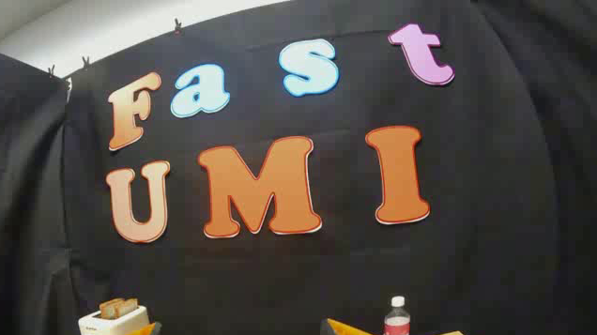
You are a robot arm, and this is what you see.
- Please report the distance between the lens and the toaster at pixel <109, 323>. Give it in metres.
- about 0.509 metres
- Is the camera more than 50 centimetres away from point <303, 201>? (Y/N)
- Y
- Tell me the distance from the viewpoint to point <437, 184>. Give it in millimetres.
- about 794 millimetres
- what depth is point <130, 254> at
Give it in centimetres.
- about 85.7 centimetres
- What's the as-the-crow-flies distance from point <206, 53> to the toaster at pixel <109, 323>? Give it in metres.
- about 1.001 metres
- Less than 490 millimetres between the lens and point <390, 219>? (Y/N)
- N
